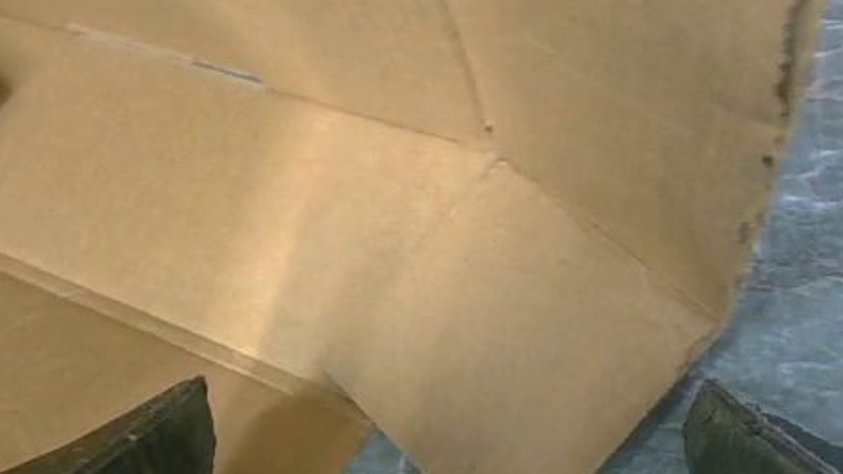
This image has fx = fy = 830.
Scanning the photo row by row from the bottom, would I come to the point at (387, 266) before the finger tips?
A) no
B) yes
A
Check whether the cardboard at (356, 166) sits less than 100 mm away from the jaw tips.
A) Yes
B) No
A
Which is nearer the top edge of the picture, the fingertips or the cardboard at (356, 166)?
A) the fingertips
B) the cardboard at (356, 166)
B
